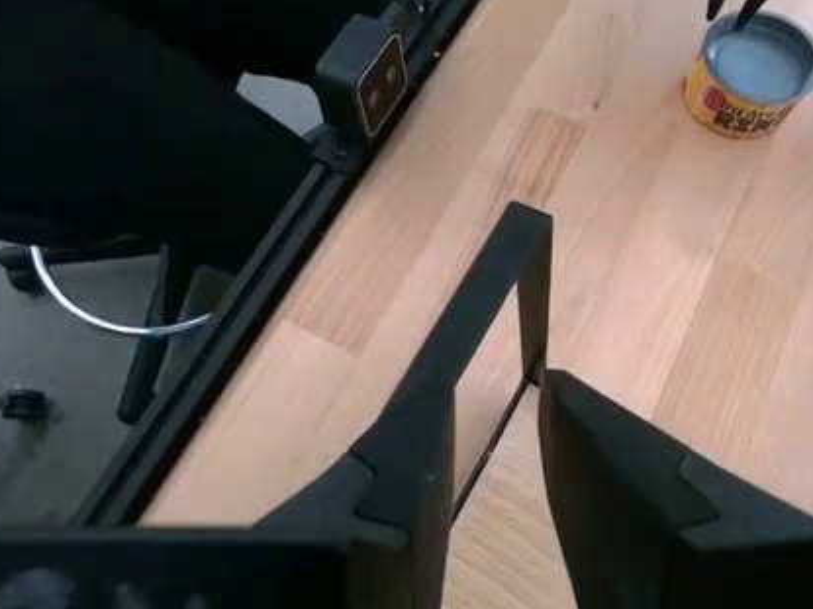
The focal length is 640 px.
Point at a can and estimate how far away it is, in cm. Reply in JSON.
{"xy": [761, 61], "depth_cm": 34.7}
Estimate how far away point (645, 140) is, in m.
0.36
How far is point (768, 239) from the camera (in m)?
0.34
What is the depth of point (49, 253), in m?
1.16
